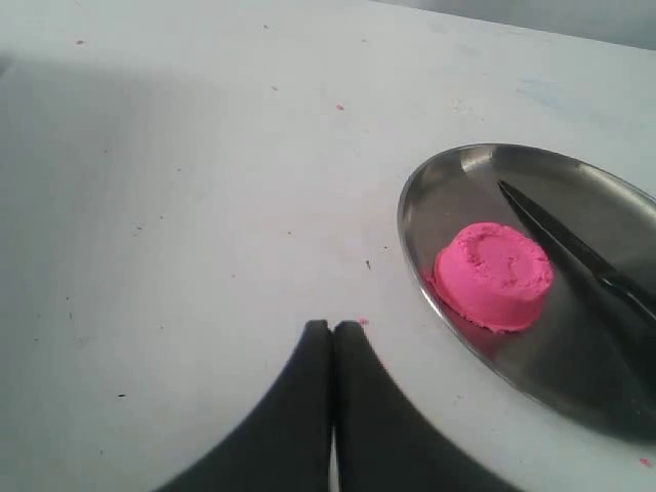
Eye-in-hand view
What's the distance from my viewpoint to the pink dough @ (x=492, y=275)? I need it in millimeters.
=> 303
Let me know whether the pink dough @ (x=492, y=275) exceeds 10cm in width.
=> No.
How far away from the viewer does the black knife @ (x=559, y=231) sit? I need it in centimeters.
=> 39.4
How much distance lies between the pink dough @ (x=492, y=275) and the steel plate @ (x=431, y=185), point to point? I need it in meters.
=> 0.114
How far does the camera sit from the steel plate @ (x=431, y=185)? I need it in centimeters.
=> 39.7
